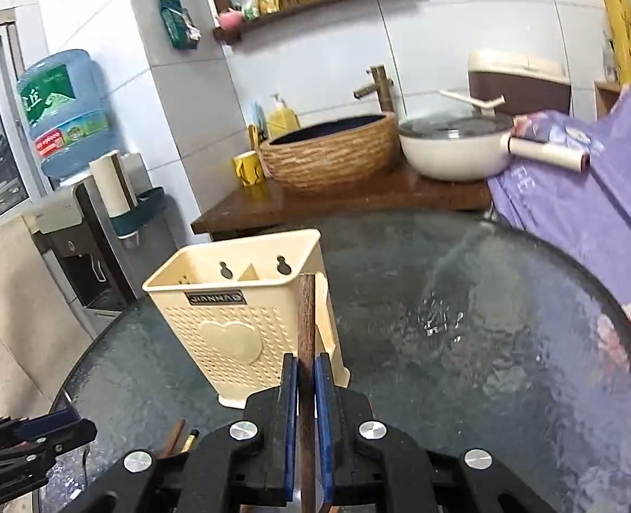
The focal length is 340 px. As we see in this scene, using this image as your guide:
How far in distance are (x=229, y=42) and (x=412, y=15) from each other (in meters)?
0.65

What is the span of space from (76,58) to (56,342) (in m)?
0.94

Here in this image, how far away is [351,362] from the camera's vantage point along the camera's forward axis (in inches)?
13.66

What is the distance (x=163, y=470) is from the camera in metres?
0.06

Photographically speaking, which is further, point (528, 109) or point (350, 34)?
point (350, 34)

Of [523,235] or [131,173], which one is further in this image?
[131,173]

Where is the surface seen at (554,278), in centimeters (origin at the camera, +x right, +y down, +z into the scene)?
(30.8, 2.4, 36.5)

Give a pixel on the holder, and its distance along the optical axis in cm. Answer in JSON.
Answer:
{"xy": [242, 316], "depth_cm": 24.2}

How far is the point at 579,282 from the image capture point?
1.118ft

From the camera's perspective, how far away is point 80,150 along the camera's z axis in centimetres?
79.5

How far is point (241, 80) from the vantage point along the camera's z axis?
3.769 ft

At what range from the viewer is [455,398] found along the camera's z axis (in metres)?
0.27

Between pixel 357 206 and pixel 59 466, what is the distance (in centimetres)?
73.2

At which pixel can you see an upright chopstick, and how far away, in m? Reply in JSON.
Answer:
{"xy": [305, 316], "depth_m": 0.137}

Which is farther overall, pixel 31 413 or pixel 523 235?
pixel 31 413

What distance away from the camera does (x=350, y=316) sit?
41.4cm

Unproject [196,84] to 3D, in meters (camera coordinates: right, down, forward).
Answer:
(-0.382, -0.568, 0.978)

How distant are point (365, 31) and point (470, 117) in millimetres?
508

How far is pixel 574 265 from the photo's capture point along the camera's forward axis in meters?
0.37
